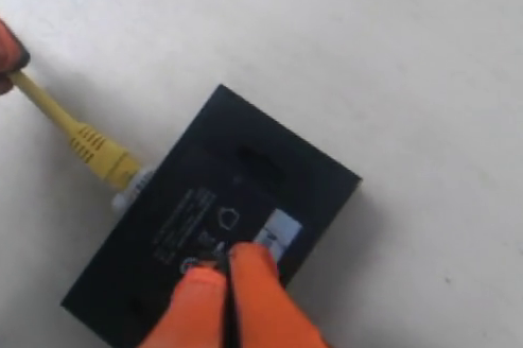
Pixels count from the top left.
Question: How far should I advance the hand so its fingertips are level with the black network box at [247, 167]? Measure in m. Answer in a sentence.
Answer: Along where the gripper points, the separation between its tips and the black network box at [247, 167] is 0.038 metres.

